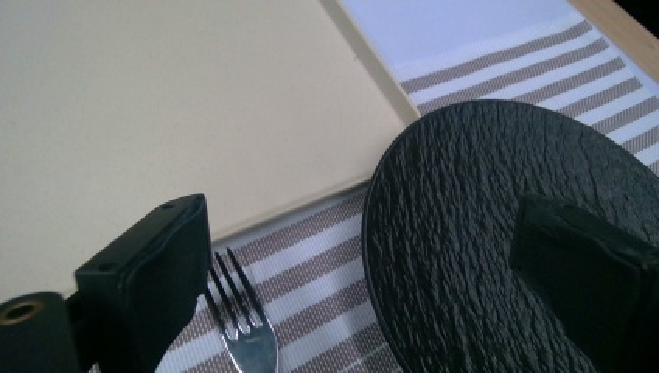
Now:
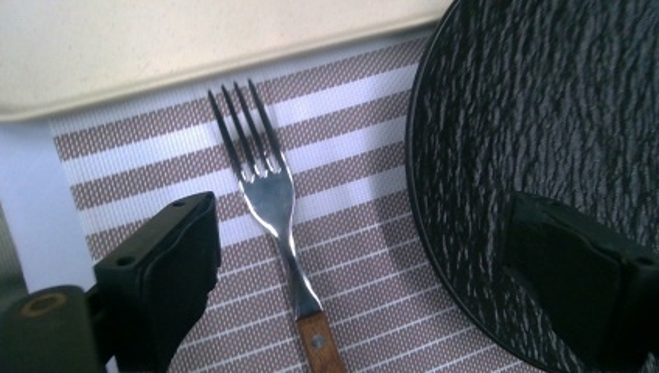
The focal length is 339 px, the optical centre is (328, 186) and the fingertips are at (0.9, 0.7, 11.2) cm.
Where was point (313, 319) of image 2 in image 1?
out of view
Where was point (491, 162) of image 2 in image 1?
[445, 280]
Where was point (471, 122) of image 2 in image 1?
[417, 250]
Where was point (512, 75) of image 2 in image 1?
[438, 208]
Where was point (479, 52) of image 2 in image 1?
[407, 196]
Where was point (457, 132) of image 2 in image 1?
[408, 260]
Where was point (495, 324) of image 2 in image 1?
out of view
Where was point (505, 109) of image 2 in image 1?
[442, 234]
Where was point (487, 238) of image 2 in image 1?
[463, 352]
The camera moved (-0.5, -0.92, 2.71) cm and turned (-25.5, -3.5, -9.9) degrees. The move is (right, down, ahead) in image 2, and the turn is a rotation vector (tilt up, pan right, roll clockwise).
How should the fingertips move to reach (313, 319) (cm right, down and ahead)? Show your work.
Same point in image 1: out of view, so can't triangulate
Estimated depth ≈ 15.5 cm
Right of the camera = (x − centre x) × depth ÷ focal length = (313 − 328) × 15.5 ÷ 339 = -0.7 cm
Down from the camera = (y − centre y) × depth ÷ focal length = (319 − 186) × 15.5 ÷ 339 = 6.1 cm
From the fingertips = (right, down, depth) − fingertips = (-0.7, 6.1, 15.5) − (0.9, 0.7, 11.2) = (-1.6, 5.4, 4.3) cm
Would closing now pinch that exact spot? no
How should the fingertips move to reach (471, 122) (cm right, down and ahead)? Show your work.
Same point in image 1: (417, 250)
Lens distortion: small
Without the rotation = (417, 250) rotated by (25.5, 3.5, 9.9) degrees = (441, 114)
Disparity in x = 441 − 471 = -30 px
Pixels from centre = 441 − 328 = 113 px
Depth = (focal length × move right − pixels from centre × move ahead) ÷ disparity = (339 × (-0.5) − 113 × 2.71) ÷ (-30) = (-169.5 − 306.23) ÷ (-30) = -475.73 ÷ (-30) = 15.9 cm
Right of the camera = (x − centre x) × depth ÷ focal length = (471 − 328) × 15.9 ÷ 339 = 6.7 cm
Down from the camera = (y − centre y) × depth ÷ focal length = (122 − 186) × 15.9 ÷ 339 = -3.0 cm
From the fingertips = (right, down, depth) − fingertips = (6.7, -3.0, 15.9) − (0.9, 0.7, 11.2) = (5.8, -3.7, 4.7) cm
Would closing now pinch that exact spot? no
